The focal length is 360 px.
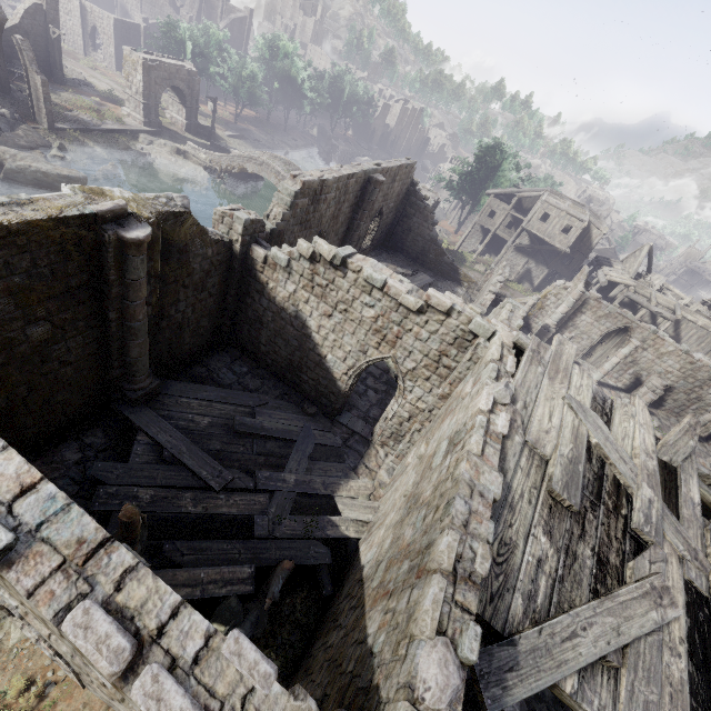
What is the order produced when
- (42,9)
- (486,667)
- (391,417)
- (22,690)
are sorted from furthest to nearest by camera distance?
(42,9) → (391,417) → (22,690) → (486,667)

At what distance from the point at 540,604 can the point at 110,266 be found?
1085 cm

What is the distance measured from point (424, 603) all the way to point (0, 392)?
970cm

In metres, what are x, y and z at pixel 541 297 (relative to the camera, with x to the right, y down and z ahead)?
(14.34, -4.49, 27.39)

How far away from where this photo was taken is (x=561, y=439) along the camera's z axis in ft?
25.6

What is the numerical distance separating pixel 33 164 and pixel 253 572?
29.4m

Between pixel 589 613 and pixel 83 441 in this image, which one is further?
pixel 83 441

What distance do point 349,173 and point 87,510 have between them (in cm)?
1631

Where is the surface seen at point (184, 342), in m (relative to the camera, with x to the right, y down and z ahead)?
(-6.22, -0.47, 12.98)

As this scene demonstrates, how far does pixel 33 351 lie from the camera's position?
8078mm

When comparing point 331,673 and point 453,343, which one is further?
point 453,343

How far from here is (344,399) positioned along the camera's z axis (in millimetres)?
14156

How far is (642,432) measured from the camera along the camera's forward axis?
922 cm

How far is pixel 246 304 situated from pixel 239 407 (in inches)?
157

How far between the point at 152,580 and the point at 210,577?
6017 mm

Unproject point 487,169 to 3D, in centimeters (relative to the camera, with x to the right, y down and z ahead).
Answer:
(1789, -2529, 4831)

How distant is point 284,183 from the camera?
13.9 metres

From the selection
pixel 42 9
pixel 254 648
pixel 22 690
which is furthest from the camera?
pixel 42 9

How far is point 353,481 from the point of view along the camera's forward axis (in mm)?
12789

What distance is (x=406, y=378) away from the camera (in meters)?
12.4

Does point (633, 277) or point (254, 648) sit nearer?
point (254, 648)

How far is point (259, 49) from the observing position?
55.3m

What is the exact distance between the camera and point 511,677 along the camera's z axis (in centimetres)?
499
